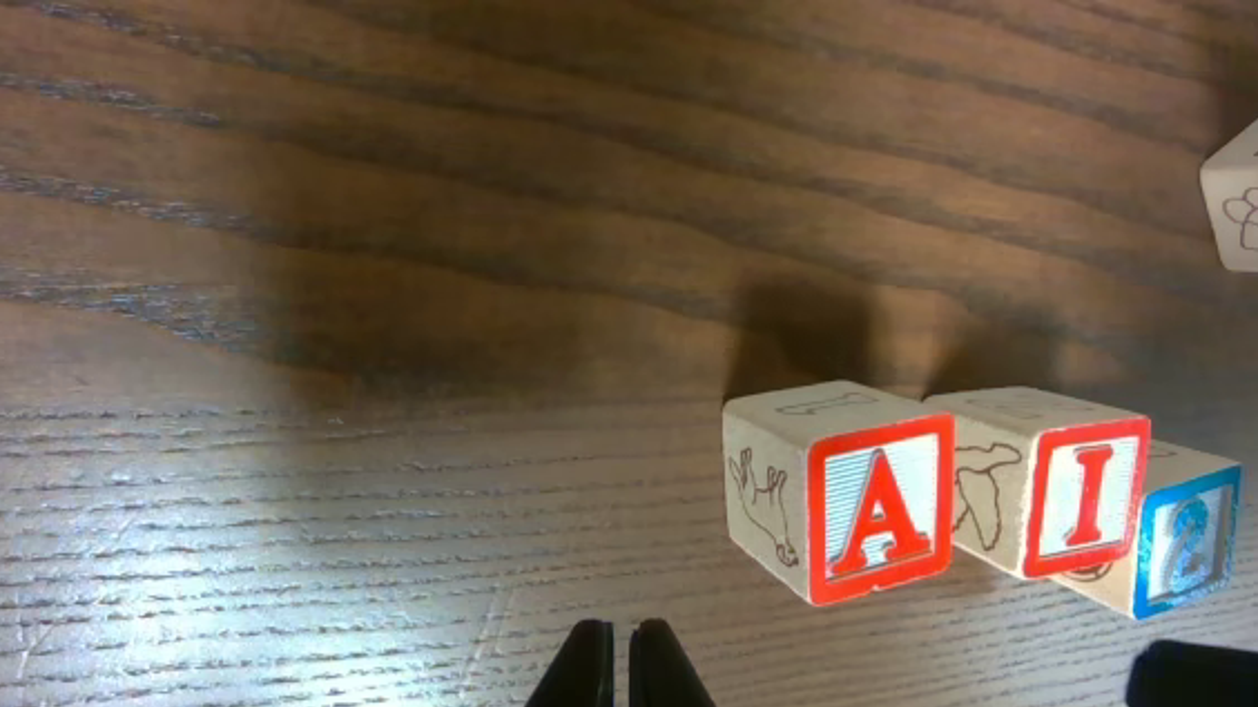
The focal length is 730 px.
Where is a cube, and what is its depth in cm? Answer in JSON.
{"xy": [837, 447], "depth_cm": 11.6}
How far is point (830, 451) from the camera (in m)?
0.115
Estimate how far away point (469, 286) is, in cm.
12.1
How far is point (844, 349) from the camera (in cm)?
14.8
